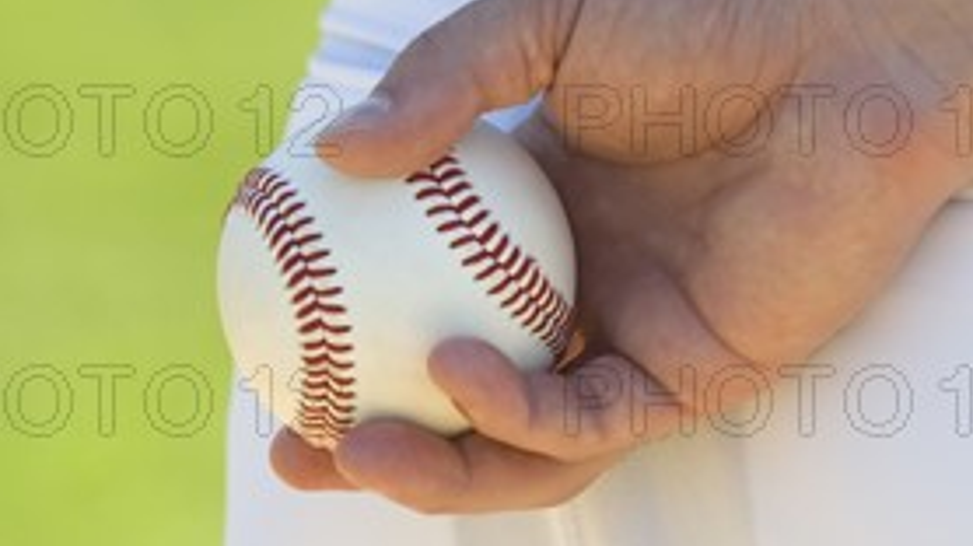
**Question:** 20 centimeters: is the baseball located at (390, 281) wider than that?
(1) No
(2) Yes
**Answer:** 1

